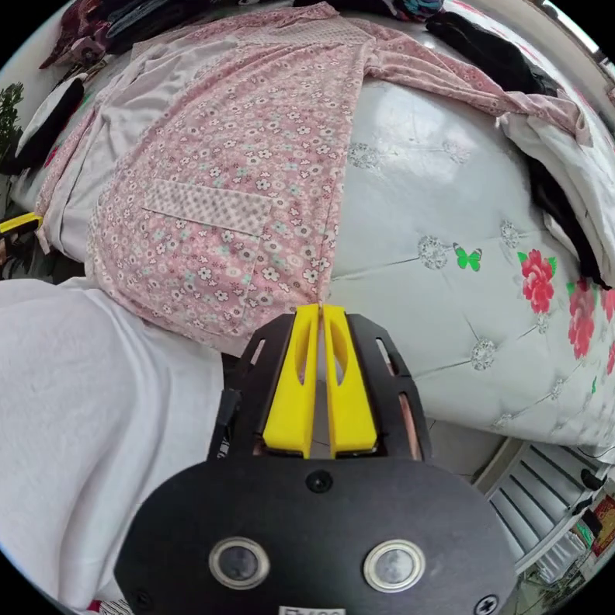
**Question:** From where the camera stands, is the point at 428,162 or the point at 272,339 closer? Reply in plain English.
**Answer:** Pretty sure it's the point at 272,339.

